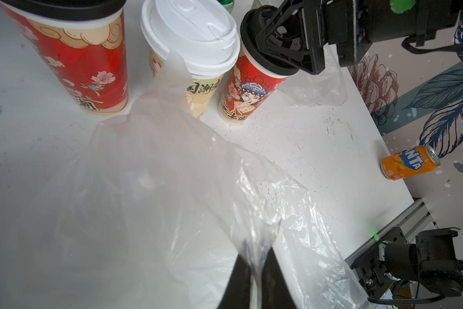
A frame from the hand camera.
> lateral delta fingertips to the white lid at <187, 23>
Use millimetres. Number only. Use signs: + is right.
-57
> For the tool to point directly at the white lid at <187, 23>, does it move up or down in the camera picture?
up
> In the direction the gripper is pointing, how far off is the white lid at <187, 23>? Use millimetres. Number only.
116
